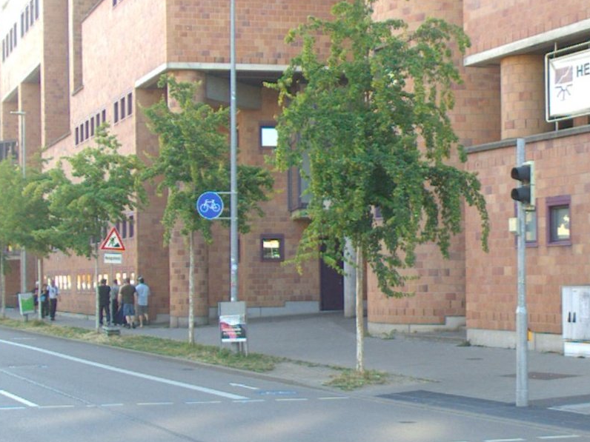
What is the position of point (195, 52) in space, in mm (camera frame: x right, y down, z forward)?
(-3330, -5439, 41416)

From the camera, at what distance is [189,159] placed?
29276 mm

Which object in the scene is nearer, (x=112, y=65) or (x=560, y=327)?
(x=560, y=327)

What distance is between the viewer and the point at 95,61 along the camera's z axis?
52538 mm

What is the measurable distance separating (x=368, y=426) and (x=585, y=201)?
35.2ft

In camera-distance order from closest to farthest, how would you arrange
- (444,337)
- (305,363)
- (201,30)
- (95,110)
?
(305,363), (444,337), (201,30), (95,110)

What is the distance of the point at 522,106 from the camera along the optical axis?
2721cm

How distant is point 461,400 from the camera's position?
18272 millimetres

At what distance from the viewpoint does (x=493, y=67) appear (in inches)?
1092

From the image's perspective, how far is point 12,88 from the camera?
3011 inches

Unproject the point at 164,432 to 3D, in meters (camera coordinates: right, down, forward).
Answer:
(-1.62, 2.50, 15.04)

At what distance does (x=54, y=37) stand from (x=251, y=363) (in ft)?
135

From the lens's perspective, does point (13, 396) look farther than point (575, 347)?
No

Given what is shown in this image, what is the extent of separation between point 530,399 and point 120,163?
3358 centimetres

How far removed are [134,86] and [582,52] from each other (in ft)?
78.3

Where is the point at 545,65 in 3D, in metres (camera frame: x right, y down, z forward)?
(5.63, -3.35, 26.73)

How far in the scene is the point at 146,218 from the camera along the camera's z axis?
39.7 meters

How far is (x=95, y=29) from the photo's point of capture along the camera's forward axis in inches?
2062

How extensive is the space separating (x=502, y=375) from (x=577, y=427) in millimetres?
7607

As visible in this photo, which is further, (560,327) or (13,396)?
(560,327)

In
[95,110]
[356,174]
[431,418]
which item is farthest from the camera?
[95,110]

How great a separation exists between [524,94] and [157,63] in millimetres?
18228

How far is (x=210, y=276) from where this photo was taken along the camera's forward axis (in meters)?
46.2
